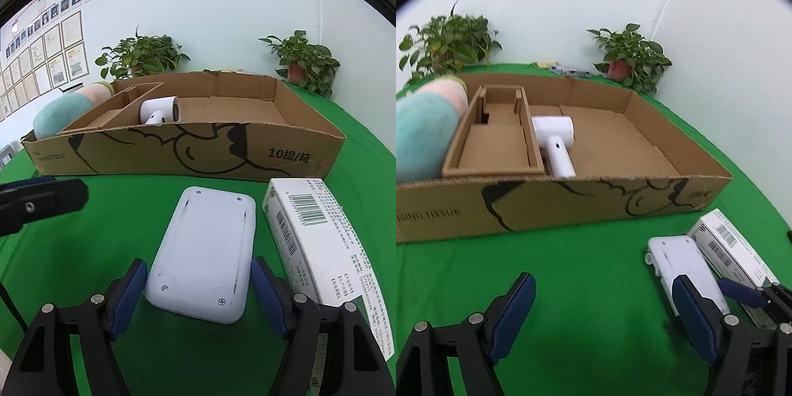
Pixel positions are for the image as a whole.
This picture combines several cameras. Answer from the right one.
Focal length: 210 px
Depth estimate for the spot at (581, 171), please. Answer: 281 mm
What is the direct line distance between the green cloth at pixel (588, 289) and the spot at (533, 344)? Answer: 67 mm
So how much further back is the spot at (463, 282) than the spot at (470, 350), then? Answer: 87 mm
Quick check: how far is the spot at (470, 350) from the spot at (463, 282)? Answer: 108 mm
In this picture, how far from the camera is the green cloth at pixel (588, 289)? Answer: 166 mm
